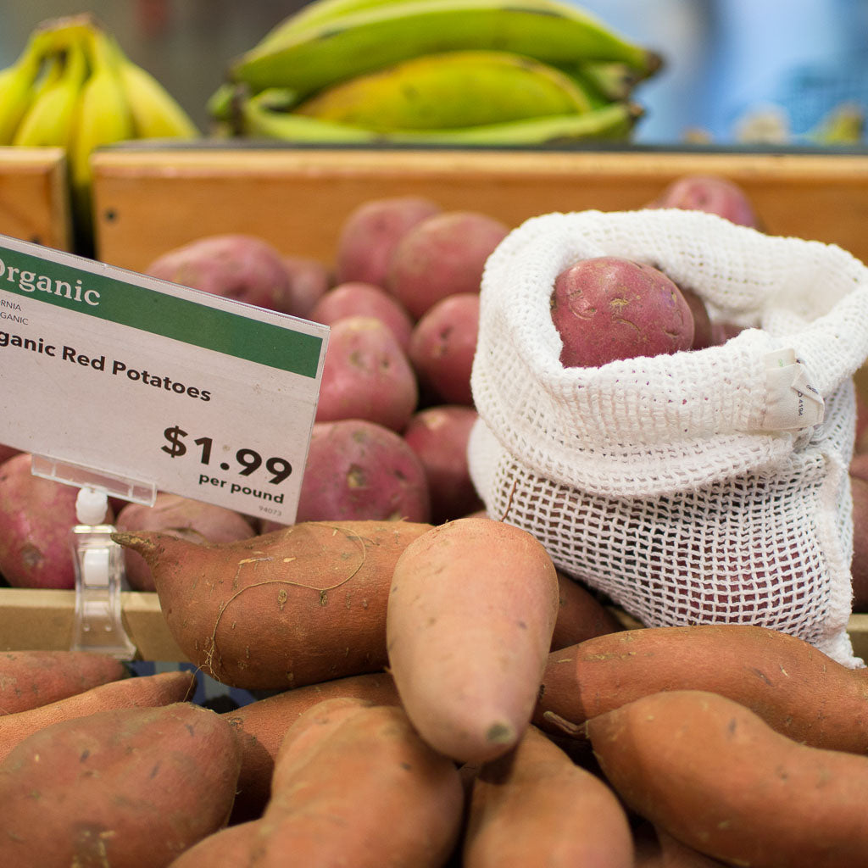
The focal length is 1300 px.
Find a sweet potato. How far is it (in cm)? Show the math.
Location: (280, 600)
Endpoints: (159, 603), (386, 594)
Span in pixels = sqrt((386 - 159)^2 + (603 - 594)^2) = 227 px
Real span ≈ 10.5 cm
Depth = focal length * real span / span in pixels = 1300 * 10.5 / 227 = 60.1 cm
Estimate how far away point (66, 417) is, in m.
0.665
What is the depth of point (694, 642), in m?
0.583
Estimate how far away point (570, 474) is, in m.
0.624
